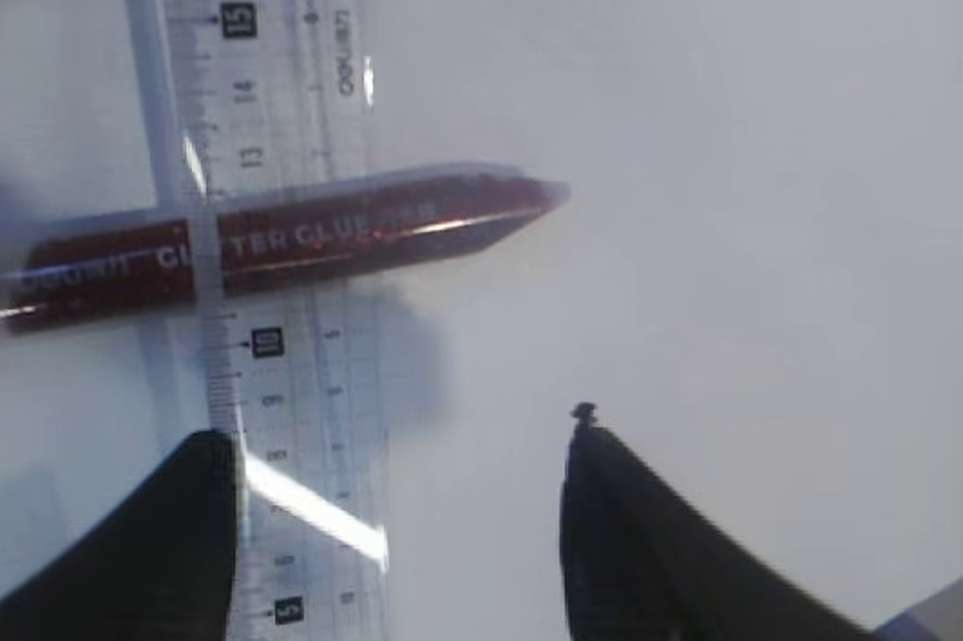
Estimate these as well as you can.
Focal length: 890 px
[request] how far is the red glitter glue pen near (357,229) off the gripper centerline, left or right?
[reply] left 0.7 centimetres
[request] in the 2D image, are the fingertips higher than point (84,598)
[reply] yes
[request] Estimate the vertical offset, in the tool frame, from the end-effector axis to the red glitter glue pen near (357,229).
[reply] up 2.6 centimetres
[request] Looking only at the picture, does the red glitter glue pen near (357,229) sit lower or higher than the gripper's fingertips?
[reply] higher
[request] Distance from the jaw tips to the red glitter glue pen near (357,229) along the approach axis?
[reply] 3.3 centimetres
